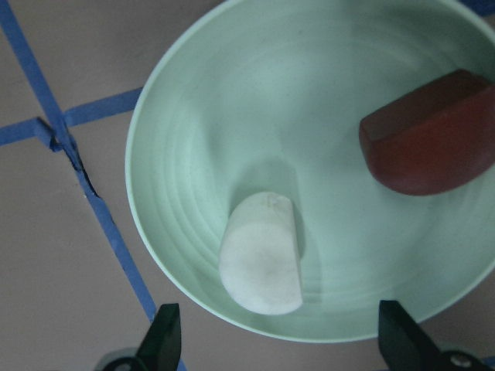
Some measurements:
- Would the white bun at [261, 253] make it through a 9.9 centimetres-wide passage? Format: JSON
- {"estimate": true}
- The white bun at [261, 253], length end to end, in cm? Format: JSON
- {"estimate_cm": 6.5}
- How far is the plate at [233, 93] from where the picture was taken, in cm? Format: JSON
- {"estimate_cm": 17.9}
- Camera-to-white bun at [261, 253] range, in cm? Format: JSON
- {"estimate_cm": 17.8}
